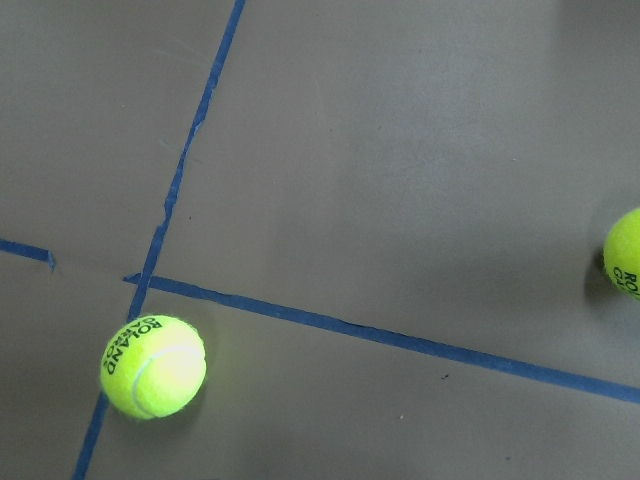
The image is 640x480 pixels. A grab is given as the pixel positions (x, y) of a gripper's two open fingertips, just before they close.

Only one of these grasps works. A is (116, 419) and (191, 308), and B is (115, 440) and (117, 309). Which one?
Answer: A

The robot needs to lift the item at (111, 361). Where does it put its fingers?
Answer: [[153, 434], [161, 302]]

